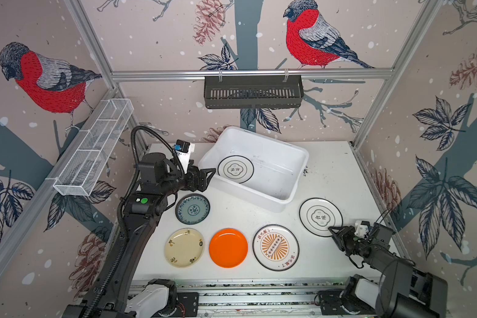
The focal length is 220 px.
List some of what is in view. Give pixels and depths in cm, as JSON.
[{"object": "white plate orange sunburst", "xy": [275, 247], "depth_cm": 87.0}, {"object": "green blue floral plate", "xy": [192, 208], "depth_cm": 98.5}, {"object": "cream yellow plate", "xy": [184, 247], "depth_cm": 88.2}, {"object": "white plastic bin", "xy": [267, 172], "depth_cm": 111.6}, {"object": "black hanging wire basket", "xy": [282, 91], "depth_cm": 95.6}]
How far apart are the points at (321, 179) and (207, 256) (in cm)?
64.3
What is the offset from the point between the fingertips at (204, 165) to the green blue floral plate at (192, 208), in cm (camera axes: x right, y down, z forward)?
-9.0, 19.4, 24.6
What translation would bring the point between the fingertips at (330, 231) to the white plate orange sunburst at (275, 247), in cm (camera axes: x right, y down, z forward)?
-22.8, 5.4, -3.4
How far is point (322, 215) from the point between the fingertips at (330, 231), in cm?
7.4
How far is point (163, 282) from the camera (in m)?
0.671
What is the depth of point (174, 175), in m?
0.624
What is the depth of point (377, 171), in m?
1.087
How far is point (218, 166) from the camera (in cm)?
111.2
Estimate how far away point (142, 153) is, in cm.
128.0
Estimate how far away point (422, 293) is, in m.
0.458
